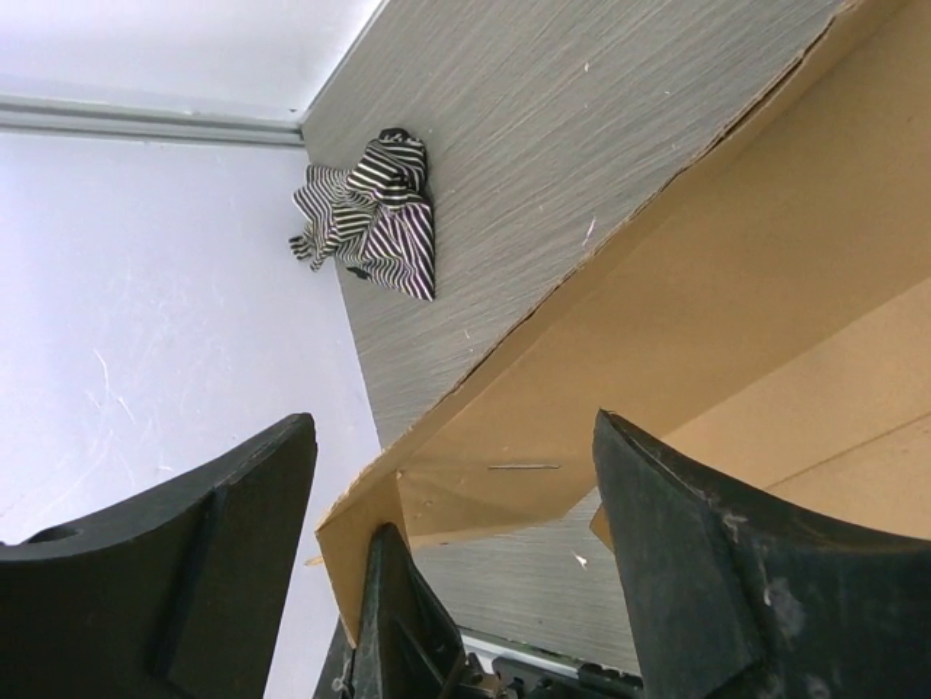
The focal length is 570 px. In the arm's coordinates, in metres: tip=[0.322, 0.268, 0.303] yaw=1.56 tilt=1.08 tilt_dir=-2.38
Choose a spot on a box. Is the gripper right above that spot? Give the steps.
Box: pixel (806, 348)
Spot straight below the gripper: (832, 334)
Gap right in the picture ~ -0.013 m
Gap up in the picture ~ -0.010 m
Picture right, in the arm's axes = (cos(yaw), sin(yaw)) = (cos(1.56), sin(1.56)) = (0.011, 1.000)
Picture up, in the arm's axes = (-sin(yaw), cos(yaw)) = (-1.000, 0.011)
Move = gap right * picture right + gap up * picture up = -0.013 * (0.011, 1.000) + (-0.010) * (-1.000, 0.011) = (0.010, -0.013) m
Goal = tip + move = (0.322, 0.268) + (0.010, -0.013) = (0.332, 0.255) m
Length of the move = sqrt(0.010**2 + (-0.013)**2) = 0.016 m
Lined up (within 0.02 m)? 0.016 < 0.02, so yes
